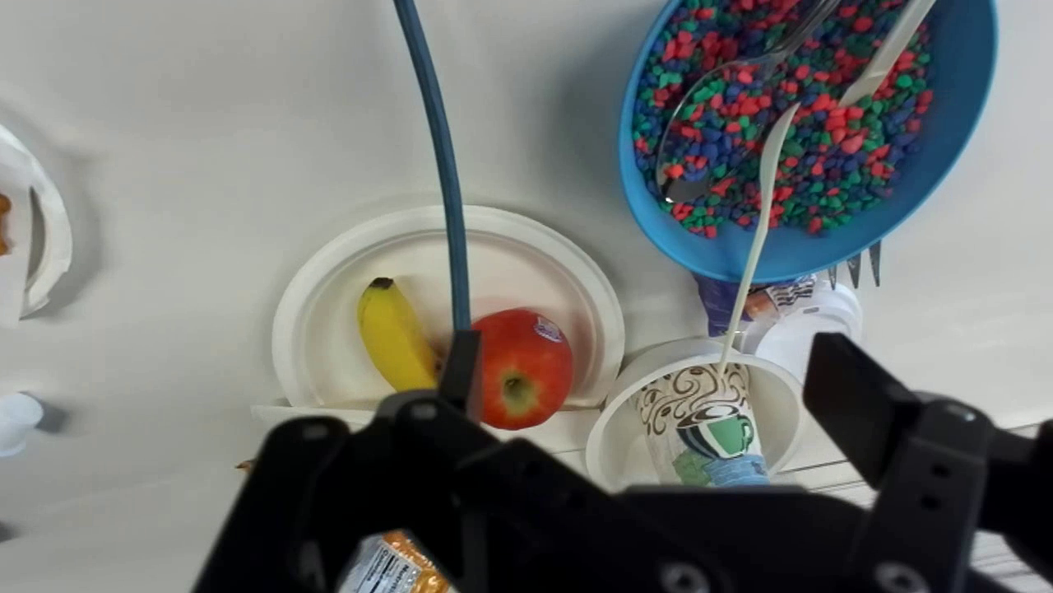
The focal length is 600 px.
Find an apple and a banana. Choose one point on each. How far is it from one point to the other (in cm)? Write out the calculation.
Apple: at (524, 357), depth ≈ 35.1 cm
Banana: at (404, 357), depth ≈ 37.2 cm
Offset in the image plane ≈ 7.4 cm
Depth offset = 37.2 − 35.1 = 2.1 cm
Distance = √(offset in the image plane² + depth offset²) = √(7.4² + 2.1²) = 7.7 cm
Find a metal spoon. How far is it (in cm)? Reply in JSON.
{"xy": [681, 188], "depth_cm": 31.9}
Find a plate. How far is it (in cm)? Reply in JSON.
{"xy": [531, 270], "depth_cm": 38.3}
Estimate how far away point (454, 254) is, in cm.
28.4
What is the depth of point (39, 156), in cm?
31.6
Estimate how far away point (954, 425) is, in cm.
11.2
